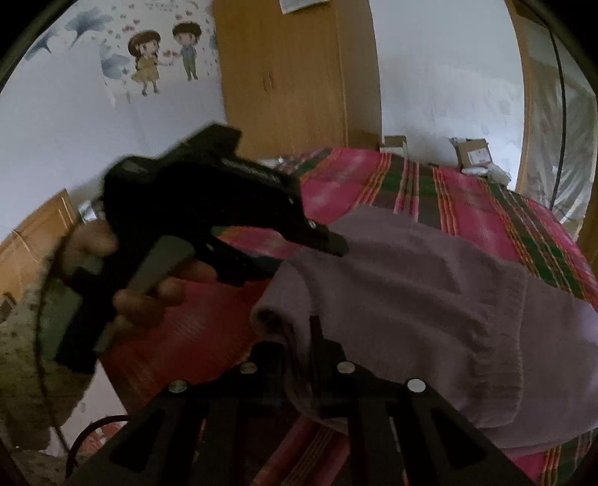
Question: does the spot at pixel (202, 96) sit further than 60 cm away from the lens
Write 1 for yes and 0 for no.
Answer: 1

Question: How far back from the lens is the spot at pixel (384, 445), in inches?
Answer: 1.6

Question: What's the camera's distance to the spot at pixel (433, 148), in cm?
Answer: 110.4

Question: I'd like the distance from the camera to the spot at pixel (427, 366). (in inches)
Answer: 4.4

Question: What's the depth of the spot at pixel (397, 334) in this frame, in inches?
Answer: 5.2

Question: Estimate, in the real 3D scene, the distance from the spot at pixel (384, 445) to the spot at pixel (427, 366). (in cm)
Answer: 9.2

